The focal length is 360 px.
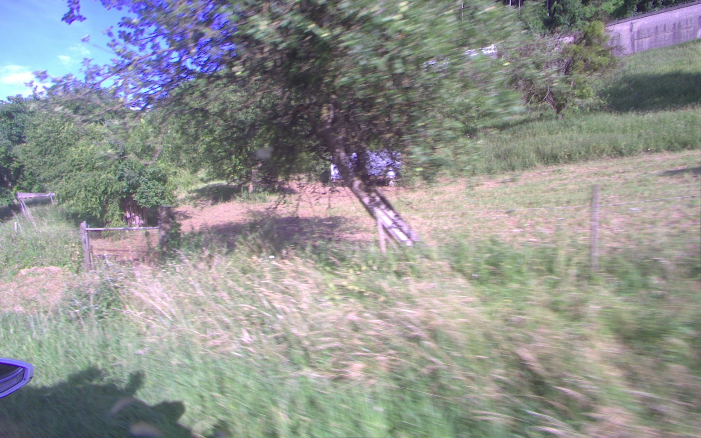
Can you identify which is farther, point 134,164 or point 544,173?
point 544,173

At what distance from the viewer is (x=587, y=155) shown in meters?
20.6

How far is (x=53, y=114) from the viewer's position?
410 cm

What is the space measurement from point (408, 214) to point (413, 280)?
9937mm

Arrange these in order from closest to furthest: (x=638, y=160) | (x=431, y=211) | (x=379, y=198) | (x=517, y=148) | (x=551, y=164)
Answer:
(x=379, y=198), (x=431, y=211), (x=638, y=160), (x=551, y=164), (x=517, y=148)

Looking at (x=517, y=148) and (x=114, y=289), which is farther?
(x=517, y=148)

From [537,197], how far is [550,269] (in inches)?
395

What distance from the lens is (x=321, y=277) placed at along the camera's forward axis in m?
4.90

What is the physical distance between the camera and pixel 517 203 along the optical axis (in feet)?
43.6

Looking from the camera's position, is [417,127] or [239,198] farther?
[239,198]

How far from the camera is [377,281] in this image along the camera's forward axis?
16.3ft

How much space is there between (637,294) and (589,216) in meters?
7.12

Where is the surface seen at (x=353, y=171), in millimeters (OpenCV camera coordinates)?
(39, -976, 6666)

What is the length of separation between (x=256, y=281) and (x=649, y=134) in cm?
2397

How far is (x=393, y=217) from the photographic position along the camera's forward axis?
6.51 meters

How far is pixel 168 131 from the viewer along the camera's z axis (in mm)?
4479

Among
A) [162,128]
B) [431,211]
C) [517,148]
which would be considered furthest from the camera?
[517,148]

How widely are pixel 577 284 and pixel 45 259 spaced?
1239 centimetres

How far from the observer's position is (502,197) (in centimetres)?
1525

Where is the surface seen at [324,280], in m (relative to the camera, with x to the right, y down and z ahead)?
(-0.34, 0.68, 4.63)

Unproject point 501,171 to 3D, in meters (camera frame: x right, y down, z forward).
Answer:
(9.62, -3.34, 22.86)

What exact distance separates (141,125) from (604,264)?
5.47 m

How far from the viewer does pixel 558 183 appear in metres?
16.0
